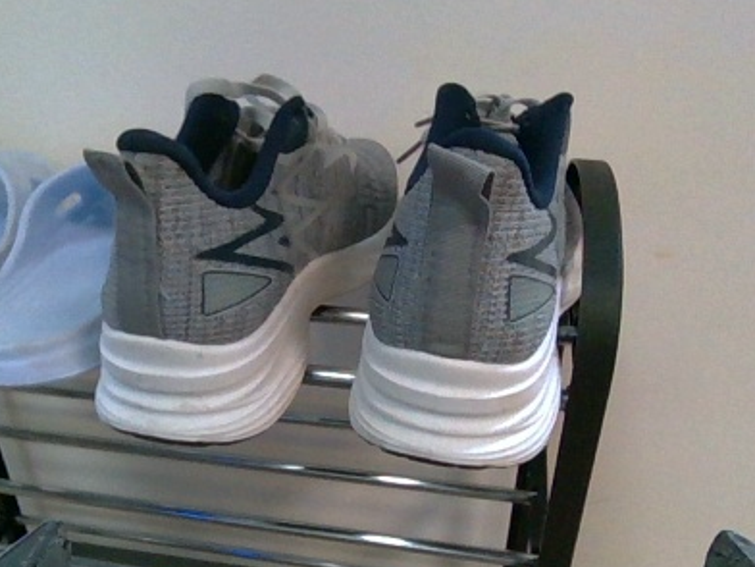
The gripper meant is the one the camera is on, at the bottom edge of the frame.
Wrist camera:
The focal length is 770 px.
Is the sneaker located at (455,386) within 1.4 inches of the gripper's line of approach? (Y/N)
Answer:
N.
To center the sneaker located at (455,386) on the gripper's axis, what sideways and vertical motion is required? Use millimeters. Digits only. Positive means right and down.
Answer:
[39, 74]
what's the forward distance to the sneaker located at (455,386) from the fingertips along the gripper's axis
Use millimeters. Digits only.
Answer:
167
